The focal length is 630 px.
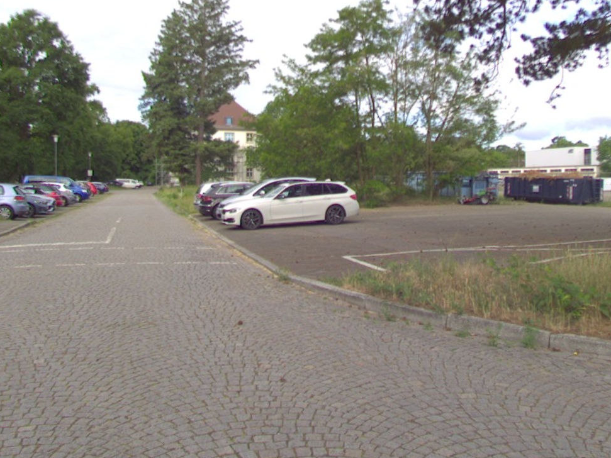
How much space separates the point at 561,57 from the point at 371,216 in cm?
1109

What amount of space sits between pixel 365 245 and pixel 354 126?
18205 mm

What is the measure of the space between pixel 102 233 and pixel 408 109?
1779 cm

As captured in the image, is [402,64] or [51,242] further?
[402,64]

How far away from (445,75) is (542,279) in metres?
26.8

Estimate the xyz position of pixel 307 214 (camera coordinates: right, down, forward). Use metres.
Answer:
(0.06, -0.48, 20.25)

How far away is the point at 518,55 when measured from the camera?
50.5ft

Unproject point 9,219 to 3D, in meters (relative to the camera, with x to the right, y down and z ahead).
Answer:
(-11.22, -0.37, 23.90)

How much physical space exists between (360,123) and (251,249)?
51.8ft

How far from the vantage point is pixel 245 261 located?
12.3 metres

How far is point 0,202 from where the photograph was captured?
2448 centimetres

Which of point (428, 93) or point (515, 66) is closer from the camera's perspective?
point (515, 66)

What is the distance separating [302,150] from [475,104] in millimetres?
8920

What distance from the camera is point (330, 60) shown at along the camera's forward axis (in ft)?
99.5

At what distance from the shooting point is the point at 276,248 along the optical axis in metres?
14.0

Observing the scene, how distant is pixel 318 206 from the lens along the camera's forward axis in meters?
20.3

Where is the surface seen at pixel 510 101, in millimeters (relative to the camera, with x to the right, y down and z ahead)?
(10752, -6507, 32488)

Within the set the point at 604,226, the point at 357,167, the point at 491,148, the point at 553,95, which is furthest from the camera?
the point at 357,167

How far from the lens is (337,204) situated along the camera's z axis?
20.8 metres

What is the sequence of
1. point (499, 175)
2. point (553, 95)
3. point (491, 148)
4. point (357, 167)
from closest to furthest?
point (553, 95)
point (491, 148)
point (357, 167)
point (499, 175)

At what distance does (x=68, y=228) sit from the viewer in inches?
819

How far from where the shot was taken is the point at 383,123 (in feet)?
93.1
